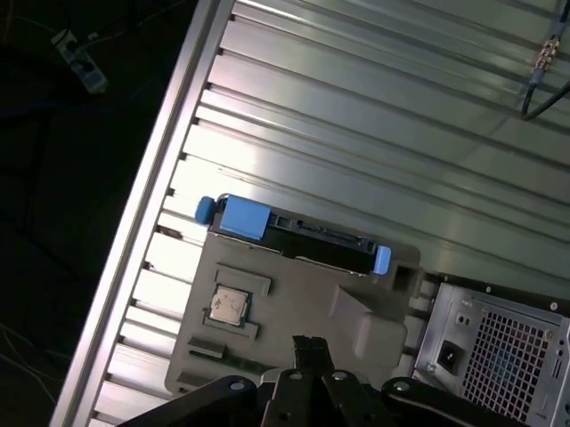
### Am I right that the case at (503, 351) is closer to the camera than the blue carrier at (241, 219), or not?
no

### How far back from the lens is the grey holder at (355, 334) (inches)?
about 9.3 inches

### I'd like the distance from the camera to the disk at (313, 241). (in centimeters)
about 21.1 centimeters

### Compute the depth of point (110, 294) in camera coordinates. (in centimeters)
about 35.8 centimeters

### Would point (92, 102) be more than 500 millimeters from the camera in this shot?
yes

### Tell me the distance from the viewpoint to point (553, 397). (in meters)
about 0.197 meters

